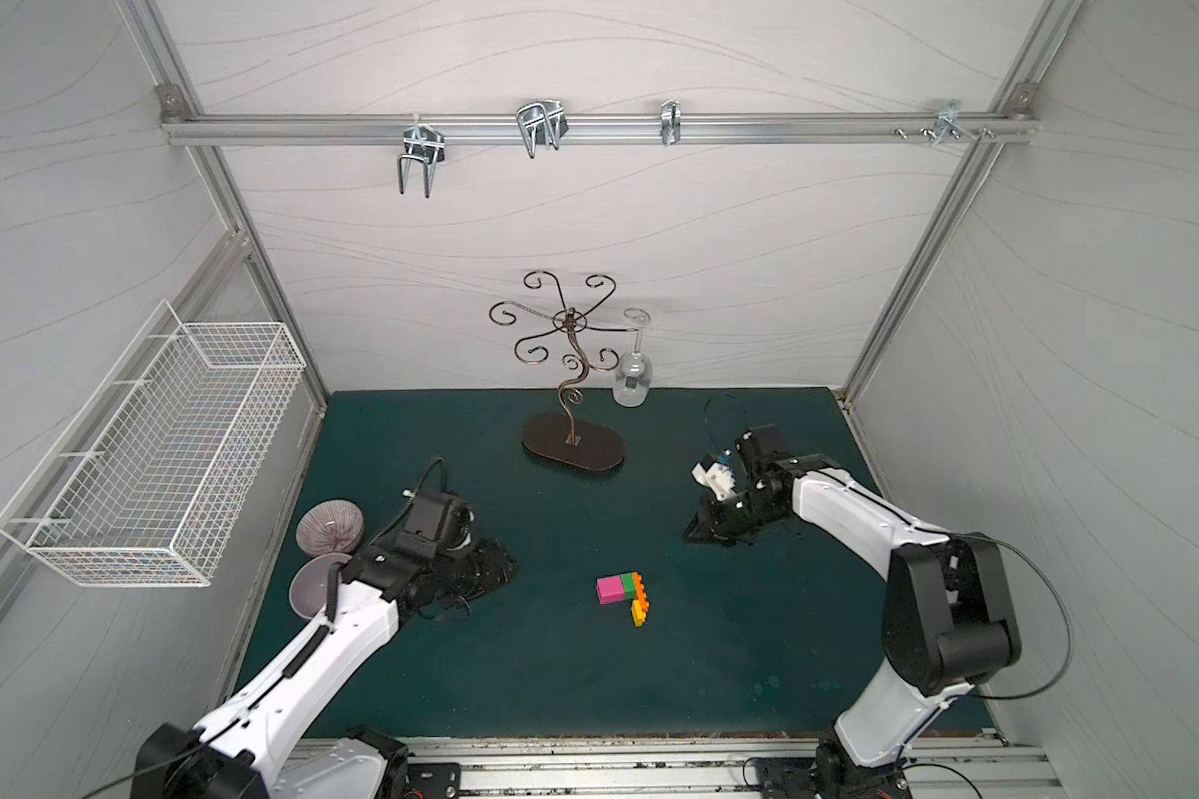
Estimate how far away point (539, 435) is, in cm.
114.3
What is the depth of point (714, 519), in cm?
81.8
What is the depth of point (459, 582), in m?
0.691
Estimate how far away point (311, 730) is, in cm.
47.6
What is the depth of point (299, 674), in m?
0.464
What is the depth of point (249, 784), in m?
0.386
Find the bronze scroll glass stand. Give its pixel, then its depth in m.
(560, 438), 1.129 m
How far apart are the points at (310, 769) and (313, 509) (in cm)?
51.5
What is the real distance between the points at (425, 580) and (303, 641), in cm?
12.7
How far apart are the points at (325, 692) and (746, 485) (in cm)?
58.9
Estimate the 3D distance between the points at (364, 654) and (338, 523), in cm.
53.2
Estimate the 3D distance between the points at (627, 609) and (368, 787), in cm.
45.4
